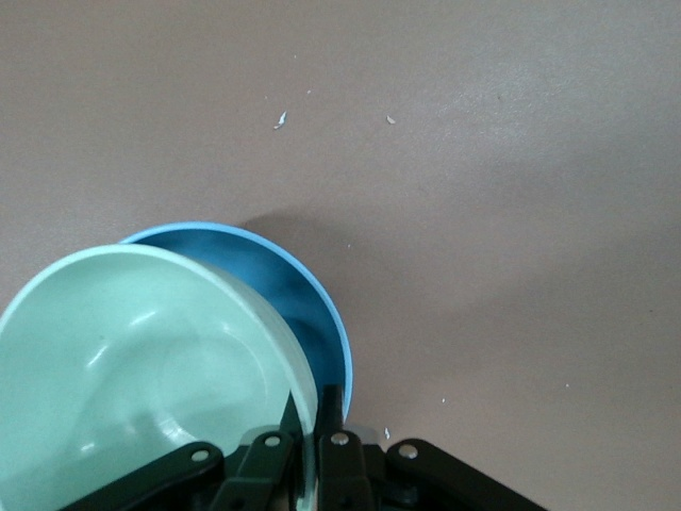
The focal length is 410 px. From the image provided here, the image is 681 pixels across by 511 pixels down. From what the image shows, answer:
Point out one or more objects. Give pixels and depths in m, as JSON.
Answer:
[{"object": "green bowl", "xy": [138, 372], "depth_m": 0.186}, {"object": "blue bowl", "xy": [303, 310], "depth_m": 0.219}]

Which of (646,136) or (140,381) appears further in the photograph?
(646,136)

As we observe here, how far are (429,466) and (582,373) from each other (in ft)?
0.560

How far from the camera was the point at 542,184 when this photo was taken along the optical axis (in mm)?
221

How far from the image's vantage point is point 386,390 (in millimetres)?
232

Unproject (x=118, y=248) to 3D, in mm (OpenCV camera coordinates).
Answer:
(-76, -3, 138)

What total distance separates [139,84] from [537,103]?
0.213 meters

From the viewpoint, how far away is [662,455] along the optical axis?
0.765ft

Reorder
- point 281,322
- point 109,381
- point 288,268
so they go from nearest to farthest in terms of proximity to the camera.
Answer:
point 281,322
point 109,381
point 288,268

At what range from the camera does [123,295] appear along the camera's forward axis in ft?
0.552

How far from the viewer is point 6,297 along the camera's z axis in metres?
0.233

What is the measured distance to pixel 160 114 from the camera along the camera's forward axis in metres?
0.220

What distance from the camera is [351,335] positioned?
0.229 meters

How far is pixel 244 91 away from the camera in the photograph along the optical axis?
0.218 meters

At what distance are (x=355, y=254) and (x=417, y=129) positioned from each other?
0.075 metres

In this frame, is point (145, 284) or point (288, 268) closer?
point (145, 284)

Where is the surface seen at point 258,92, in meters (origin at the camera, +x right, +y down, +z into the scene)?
(-0.045, -0.088, 0.218)

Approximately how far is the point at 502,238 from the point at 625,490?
0.163 meters
